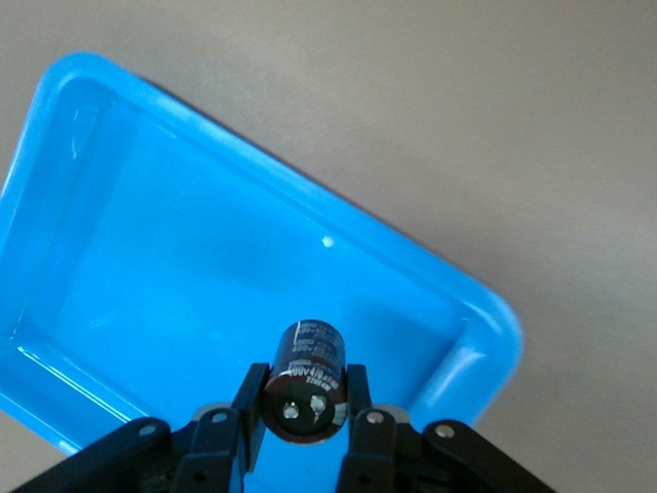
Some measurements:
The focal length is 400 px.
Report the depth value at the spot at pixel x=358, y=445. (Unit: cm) 10.3
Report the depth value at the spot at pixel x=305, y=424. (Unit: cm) 13.5
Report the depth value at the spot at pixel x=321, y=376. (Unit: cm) 13.4
